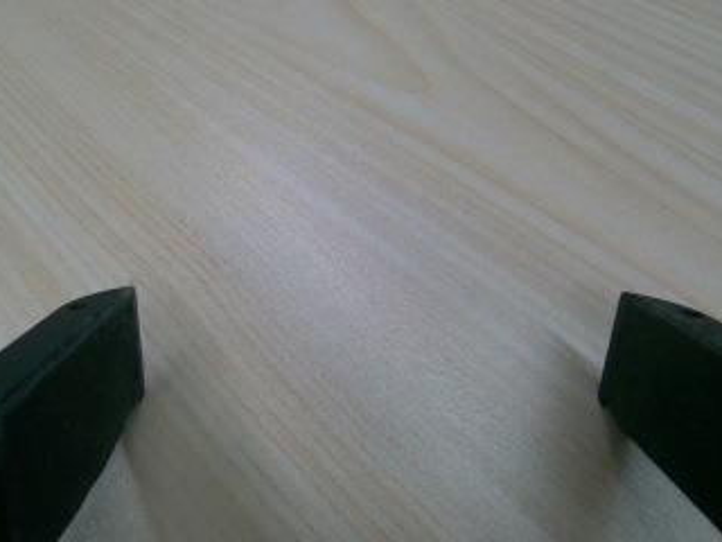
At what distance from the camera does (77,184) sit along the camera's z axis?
0.117m

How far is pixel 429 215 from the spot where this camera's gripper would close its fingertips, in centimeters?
2.7

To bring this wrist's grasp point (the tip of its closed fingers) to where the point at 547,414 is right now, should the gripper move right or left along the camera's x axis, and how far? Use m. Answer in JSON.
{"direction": "right", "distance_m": 0.037}

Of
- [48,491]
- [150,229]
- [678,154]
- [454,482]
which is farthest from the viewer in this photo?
[678,154]

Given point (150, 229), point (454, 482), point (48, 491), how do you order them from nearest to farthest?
point (48, 491) → point (454, 482) → point (150, 229)

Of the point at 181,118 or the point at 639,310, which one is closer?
the point at 639,310

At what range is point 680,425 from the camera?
0.072 meters

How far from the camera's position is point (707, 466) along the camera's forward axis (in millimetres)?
68

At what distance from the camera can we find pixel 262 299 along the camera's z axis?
106 mm

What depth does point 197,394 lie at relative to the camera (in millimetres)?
96

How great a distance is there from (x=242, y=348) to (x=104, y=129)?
0.241 ft

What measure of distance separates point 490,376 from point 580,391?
18 millimetres

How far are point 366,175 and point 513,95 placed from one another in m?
0.050

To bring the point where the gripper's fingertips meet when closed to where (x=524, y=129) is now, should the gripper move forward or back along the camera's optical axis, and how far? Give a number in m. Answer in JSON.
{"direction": "forward", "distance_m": 0.021}

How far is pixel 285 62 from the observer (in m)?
0.141

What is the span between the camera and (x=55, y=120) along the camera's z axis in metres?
0.126

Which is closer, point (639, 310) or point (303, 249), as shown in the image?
point (639, 310)

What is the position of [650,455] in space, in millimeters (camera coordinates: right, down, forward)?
(43, 28, 77)

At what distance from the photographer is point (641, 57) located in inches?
5.92

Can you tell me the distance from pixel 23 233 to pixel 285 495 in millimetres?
85

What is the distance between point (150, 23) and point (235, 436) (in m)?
0.127

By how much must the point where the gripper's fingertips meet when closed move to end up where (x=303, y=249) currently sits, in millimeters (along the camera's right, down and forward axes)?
(-13, -11, 0)

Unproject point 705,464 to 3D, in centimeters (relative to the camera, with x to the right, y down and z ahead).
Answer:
(4.5, 2.5, 6.8)

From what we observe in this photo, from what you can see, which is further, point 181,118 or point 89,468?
point 181,118

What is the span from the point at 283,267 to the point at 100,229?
0.148ft

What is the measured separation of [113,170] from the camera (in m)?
0.119

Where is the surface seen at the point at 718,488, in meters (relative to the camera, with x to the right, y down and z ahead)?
(0.046, 0.028, 0.067)
